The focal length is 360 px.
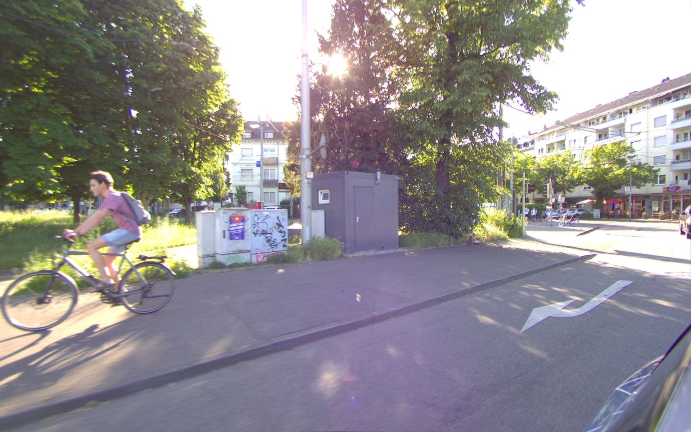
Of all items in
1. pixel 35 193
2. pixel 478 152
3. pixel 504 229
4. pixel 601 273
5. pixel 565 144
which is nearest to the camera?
pixel 601 273

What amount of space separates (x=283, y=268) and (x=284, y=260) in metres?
1.04

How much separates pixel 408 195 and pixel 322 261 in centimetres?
924

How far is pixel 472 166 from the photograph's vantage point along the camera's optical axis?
1587 centimetres

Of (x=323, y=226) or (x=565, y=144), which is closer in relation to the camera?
(x=323, y=226)

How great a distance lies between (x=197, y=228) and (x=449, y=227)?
10854mm

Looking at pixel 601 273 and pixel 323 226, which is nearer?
pixel 601 273

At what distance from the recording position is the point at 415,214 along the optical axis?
16.3m

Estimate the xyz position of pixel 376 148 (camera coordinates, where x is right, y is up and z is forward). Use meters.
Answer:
(1.59, 2.73, 16.10)

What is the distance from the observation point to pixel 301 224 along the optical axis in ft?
34.8

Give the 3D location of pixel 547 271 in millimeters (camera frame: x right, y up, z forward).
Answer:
(5237, -1458, 9038)

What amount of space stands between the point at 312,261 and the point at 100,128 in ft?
43.0

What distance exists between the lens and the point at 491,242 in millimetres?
15251

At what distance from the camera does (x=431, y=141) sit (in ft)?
48.8

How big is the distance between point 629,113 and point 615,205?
46.1ft

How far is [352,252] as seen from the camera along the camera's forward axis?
11290mm

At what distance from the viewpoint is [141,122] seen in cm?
1811

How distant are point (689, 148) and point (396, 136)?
56252 millimetres

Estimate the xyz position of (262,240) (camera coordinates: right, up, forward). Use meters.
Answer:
(-2.10, -0.74, 9.53)

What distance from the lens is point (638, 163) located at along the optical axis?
46.9m

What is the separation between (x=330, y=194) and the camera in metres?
11.9

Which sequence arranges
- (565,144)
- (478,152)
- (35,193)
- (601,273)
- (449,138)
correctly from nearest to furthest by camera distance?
(601,273)
(478,152)
(449,138)
(35,193)
(565,144)

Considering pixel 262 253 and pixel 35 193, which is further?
pixel 35 193
